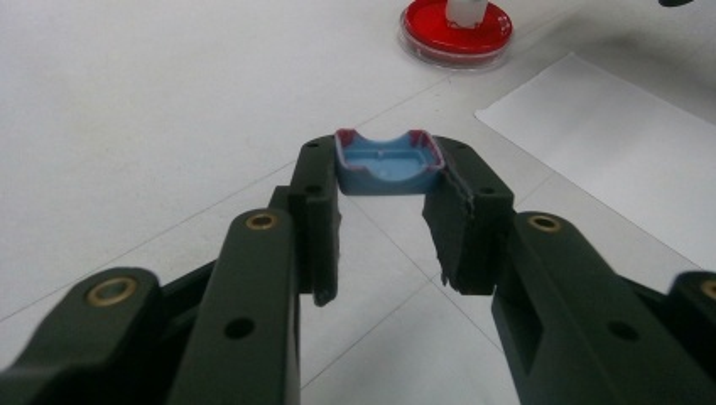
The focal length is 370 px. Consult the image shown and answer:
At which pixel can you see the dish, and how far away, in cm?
(456, 34), 25.0 cm

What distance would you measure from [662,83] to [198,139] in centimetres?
30.2

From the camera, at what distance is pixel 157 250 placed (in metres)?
0.160

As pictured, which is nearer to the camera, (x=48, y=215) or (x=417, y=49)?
(x=48, y=215)

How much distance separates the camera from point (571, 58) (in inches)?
10.27

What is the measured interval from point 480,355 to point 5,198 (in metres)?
0.225

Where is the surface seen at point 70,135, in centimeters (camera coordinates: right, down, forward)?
(-15.7, -3.7, 19.8)

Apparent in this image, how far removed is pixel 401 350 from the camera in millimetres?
140

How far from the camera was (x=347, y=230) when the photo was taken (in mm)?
170

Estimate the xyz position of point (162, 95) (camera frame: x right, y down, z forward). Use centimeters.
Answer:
(-11.9, -6.5, 22.2)

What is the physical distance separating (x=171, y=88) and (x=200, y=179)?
8.0 cm

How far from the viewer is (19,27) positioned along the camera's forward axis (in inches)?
10.11

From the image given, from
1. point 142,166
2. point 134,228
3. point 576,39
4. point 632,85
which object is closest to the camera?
point 134,228

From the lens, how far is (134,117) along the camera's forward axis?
0.687 feet

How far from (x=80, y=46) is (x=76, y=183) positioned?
12.8cm

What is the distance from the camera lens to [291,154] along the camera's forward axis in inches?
7.74

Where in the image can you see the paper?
(608,144)

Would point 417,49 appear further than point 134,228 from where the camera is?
Yes

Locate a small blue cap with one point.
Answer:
(389,161)

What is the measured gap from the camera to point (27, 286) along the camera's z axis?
14.8 cm
